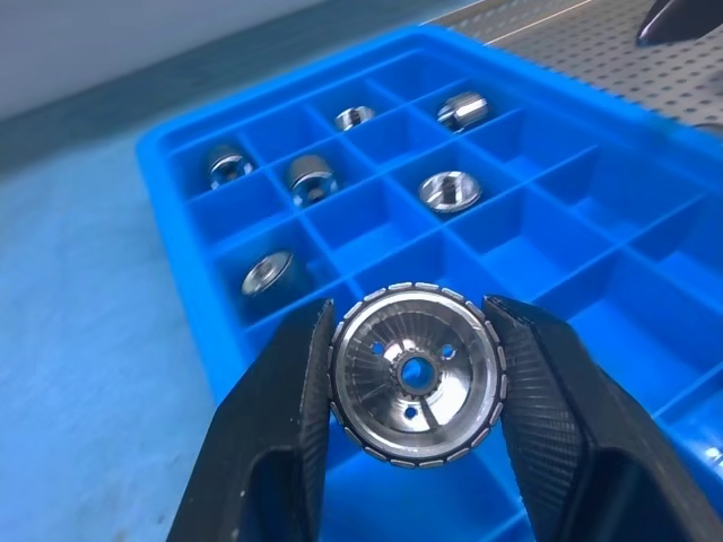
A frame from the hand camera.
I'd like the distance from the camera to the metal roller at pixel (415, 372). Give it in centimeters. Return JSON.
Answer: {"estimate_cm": 8.7}
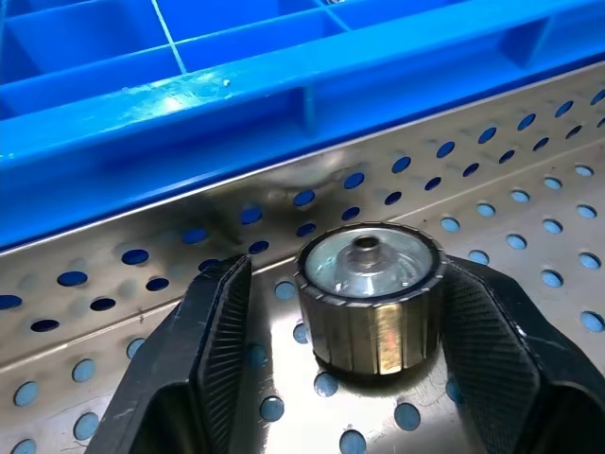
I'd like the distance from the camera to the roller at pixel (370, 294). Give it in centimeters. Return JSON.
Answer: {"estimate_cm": 8.0}
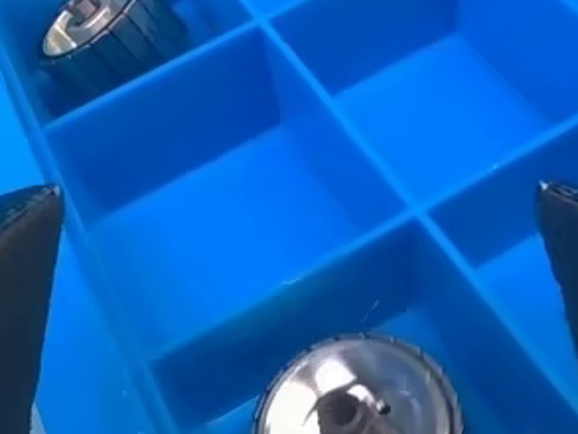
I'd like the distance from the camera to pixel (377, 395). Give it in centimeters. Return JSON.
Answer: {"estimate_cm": 12.9}
